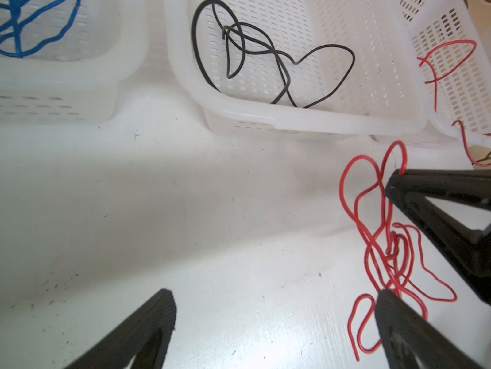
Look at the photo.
1. is the white basket near 58,85 on the gripper's right side
True or false?
False
